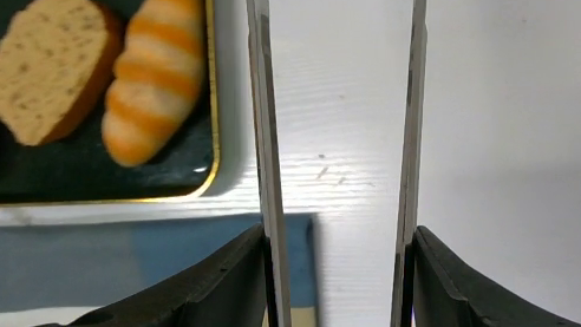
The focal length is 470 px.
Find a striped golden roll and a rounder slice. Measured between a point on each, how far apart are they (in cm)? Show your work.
Striped golden roll: at (154, 69), depth: about 30.1 cm
Rounder slice: at (51, 66), depth: about 33.0 cm
Offset across the image: about 8.8 cm
Depth offset = 33.0 - 30.1 = 2.9 cm
Total distance = sqrt(offset across the image^2 + depth offset^2) = sqrt(8.8^2 + 2.9^2) = 9.3 cm
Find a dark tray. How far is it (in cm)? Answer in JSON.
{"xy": [89, 175], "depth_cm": 34.8}
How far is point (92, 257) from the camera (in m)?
0.346
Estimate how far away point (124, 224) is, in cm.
34.0
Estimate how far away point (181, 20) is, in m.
0.303
